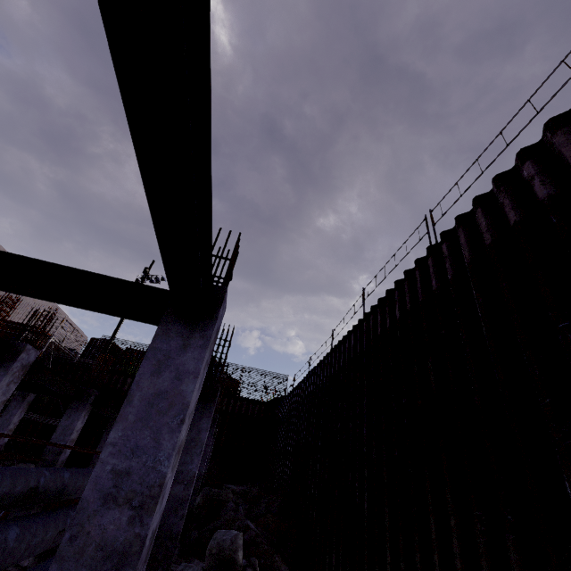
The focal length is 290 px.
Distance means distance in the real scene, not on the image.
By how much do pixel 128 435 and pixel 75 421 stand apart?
11.1m

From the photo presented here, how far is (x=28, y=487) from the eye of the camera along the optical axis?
5.41 metres

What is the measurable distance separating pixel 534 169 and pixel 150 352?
6.02 meters

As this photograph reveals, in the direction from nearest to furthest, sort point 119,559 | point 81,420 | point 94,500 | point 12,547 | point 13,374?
1. point 119,559
2. point 94,500
3. point 12,547
4. point 13,374
5. point 81,420

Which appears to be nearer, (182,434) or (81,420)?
(182,434)

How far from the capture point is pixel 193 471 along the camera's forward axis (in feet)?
21.7

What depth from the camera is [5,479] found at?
15.9ft

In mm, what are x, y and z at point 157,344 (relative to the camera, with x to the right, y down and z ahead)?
(-1390, 644, 3100)

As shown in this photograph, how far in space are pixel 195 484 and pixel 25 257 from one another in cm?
1037

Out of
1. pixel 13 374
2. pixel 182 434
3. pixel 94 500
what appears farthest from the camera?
pixel 13 374

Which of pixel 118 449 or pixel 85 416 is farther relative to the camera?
pixel 85 416

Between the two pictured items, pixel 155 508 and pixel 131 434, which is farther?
pixel 131 434

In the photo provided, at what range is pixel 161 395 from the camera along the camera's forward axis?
9.34 ft

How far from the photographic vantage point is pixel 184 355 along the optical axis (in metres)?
3.10

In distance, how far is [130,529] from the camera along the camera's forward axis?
2287 millimetres

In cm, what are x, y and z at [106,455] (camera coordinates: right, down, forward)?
(-157, 149, 251)

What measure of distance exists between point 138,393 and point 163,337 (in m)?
0.61

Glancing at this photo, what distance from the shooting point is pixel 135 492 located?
241 centimetres

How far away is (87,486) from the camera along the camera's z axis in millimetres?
2371

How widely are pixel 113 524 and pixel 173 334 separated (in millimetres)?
1646

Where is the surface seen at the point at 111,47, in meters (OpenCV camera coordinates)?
(-0.75, -1.02, 1.23)

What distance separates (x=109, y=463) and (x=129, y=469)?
0.18m

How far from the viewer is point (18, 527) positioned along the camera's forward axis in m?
4.68
